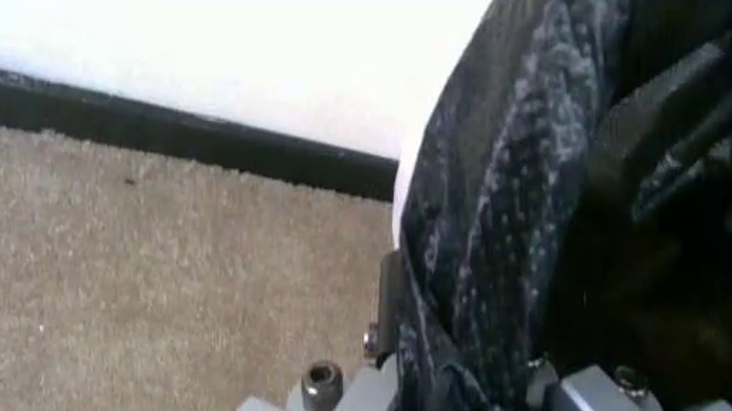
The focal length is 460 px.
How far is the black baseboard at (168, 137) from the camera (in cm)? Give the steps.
Actual size ≈ 4.3 cm
Edge pixels: (165, 154), (174, 110)
Apparent size = sqrt((174 - 165)^2 + (154 - 110)^2) = 45 px
Depth = focal length * actual size / apparent size = 460 * 4.3 / 45 = 44.0 cm
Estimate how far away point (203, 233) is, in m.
0.464
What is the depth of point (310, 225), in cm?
51.6
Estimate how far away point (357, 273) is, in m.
0.517
